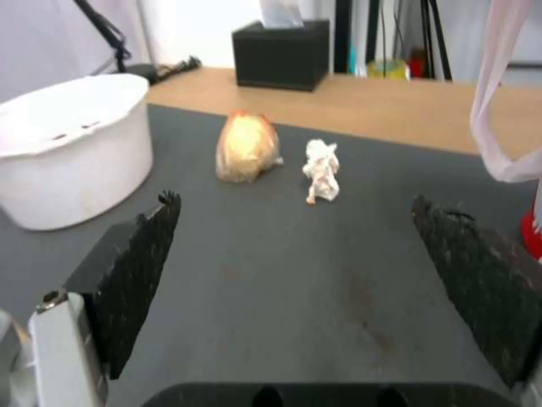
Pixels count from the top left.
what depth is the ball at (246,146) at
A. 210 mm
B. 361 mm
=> B
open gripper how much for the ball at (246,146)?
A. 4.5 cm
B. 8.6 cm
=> B
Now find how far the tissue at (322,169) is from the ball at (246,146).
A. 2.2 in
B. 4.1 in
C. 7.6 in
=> B
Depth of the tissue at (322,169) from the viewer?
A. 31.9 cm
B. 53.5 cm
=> A
